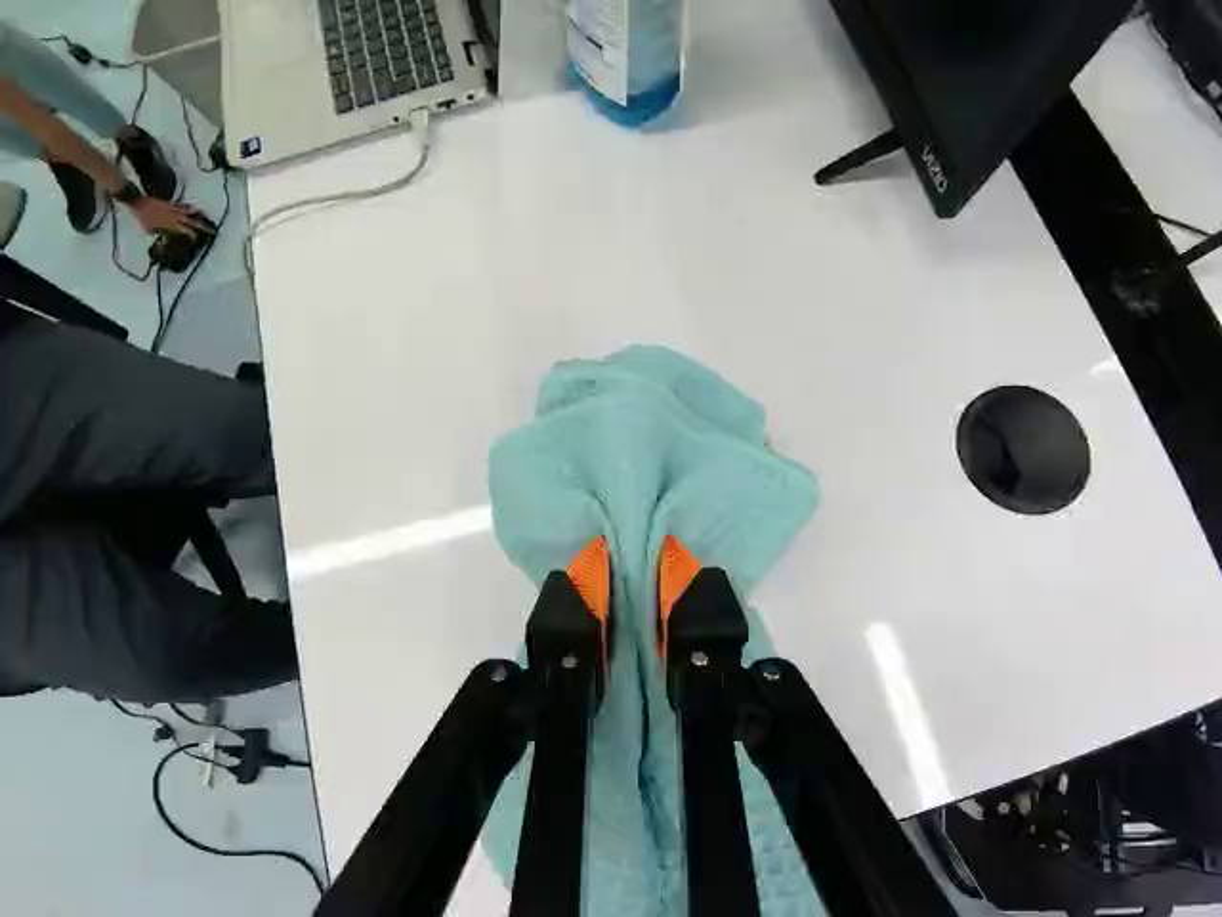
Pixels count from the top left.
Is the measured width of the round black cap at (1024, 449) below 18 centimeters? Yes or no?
yes
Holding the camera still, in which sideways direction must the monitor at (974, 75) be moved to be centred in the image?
left
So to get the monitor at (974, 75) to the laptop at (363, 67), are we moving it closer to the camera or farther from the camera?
farther
